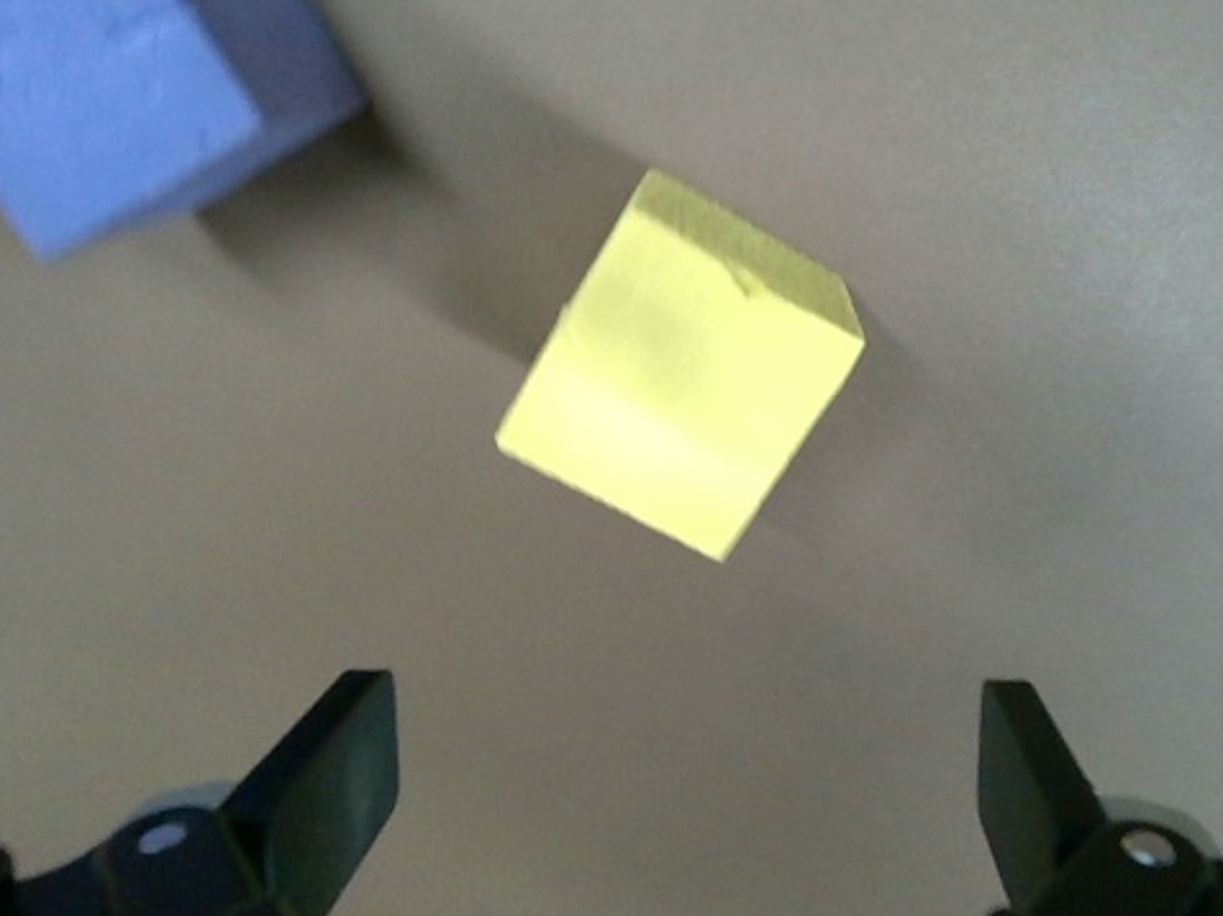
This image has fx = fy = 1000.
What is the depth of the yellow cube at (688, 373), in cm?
21.7
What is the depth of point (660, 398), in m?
0.218
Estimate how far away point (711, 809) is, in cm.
33.1
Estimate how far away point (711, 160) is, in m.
0.259
